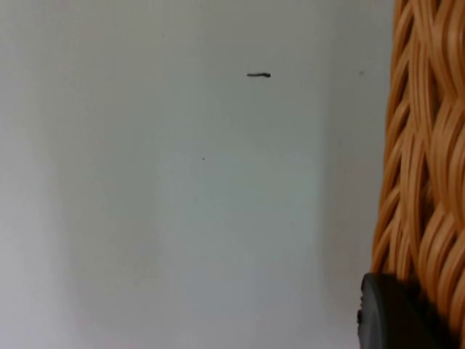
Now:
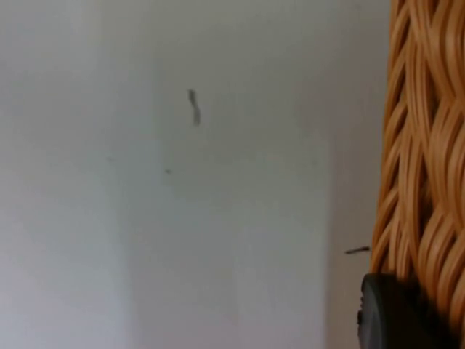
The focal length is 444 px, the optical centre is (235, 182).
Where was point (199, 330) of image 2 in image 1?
[120, 122]
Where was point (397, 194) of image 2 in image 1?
moved
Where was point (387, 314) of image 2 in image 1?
on the gripper
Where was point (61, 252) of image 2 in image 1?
[3, 28]
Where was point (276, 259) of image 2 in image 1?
[189, 73]
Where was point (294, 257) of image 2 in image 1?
[204, 74]
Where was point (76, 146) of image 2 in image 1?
out of view
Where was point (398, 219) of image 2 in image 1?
moved
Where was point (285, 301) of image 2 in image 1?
[196, 112]
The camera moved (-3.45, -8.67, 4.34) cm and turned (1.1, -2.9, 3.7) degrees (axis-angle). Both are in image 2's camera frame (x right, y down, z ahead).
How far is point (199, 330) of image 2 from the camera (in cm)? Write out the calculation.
Same point in image 1: (120, 122)
Lens distortion: small
Without the rotation = (120, 122) rotated by (-1.1, 2.9, -3.7) degrees = (141, 138)
Shift in y = 138 - 330 = -192 px
Pixels from centre = 138 - 182 = -44 px
Depth = (focal length · move down - pixels from centre · move ahead) / shift = (444 · (-8.67) - (-44) · 4.34) / (-192) = (-3849.48 - (-190.96)) / (-192) = -3658.52 / (-192) = 19.1 cm
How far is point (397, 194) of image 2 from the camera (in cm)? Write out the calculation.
Same point in image 1: it moved, so can't triangulate
Estimated depth ≈ 12.6 cm
